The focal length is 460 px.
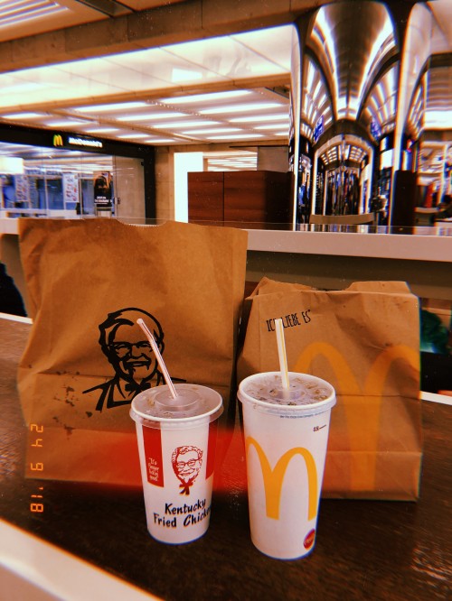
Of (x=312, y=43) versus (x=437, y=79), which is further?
(x=437, y=79)

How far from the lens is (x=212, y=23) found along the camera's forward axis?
4.34m

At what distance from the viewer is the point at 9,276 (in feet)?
6.21

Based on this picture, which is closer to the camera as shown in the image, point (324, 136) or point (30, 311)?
point (30, 311)

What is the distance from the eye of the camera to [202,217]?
3.58 meters

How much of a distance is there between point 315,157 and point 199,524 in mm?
3742

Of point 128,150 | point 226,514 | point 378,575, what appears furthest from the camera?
point 128,150

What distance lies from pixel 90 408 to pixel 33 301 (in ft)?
0.44

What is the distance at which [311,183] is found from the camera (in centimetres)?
384

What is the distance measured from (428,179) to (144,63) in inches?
180

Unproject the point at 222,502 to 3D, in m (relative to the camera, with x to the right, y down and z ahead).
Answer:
(0.00, 0.20, 0.46)

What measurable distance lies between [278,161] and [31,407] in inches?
456

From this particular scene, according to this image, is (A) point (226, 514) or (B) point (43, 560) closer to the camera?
(B) point (43, 560)

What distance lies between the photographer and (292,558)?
39 cm

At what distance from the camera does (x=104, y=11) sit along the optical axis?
4.54 meters

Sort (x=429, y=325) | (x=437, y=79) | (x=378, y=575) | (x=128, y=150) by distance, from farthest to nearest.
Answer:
(x=128, y=150) → (x=437, y=79) → (x=429, y=325) → (x=378, y=575)

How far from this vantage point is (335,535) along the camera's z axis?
0.42m

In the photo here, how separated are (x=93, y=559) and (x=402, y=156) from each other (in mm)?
3934

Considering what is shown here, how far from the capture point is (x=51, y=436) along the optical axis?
504 millimetres

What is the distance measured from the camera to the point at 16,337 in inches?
41.8

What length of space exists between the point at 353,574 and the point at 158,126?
36.6 ft

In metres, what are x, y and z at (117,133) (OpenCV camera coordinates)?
(-2.67, -4.14, 11.42)

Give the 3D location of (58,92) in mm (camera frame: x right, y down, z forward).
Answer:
(-2890, -3591, 7973)
